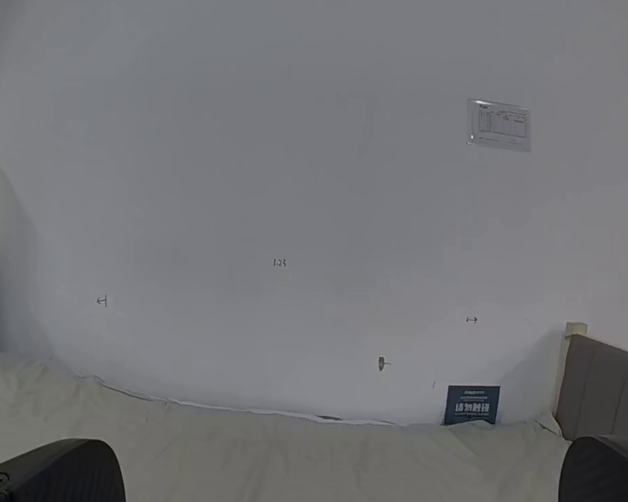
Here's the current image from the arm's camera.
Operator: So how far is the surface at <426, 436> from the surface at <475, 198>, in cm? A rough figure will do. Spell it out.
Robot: Seventy-four centimetres.
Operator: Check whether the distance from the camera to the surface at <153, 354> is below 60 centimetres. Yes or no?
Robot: No.
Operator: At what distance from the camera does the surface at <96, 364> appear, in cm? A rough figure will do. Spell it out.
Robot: One hundred twenty-six centimetres.
